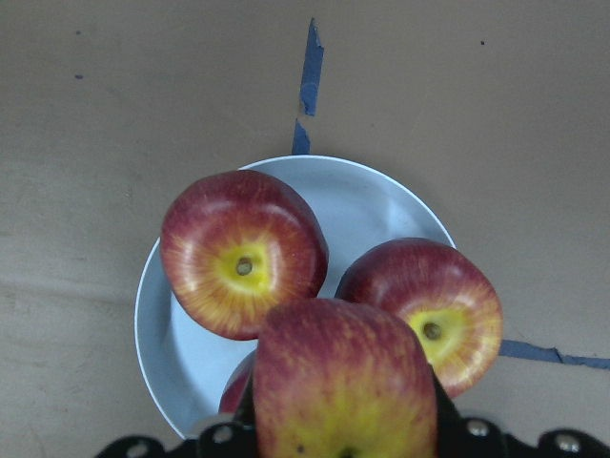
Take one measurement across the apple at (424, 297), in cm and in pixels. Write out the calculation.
Real size ≈ 7.4 cm
Edge pixels: (370, 250), (495, 359)
Apparent size = √((495 - 370)² + (359 - 250)²) = 166 px
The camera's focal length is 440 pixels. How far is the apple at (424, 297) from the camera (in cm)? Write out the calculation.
Distance from the camera = focal length · real size / apparent size = 440 · 7.4 / 166 = 19.6 cm
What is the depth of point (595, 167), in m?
0.26
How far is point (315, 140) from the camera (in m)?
0.25
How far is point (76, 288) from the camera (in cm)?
25.5
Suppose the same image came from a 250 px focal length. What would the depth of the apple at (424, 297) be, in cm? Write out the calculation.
Distance from the camera = focal length · real size / apparent size = 250 · 7.4 / 166 = 11.1 cm
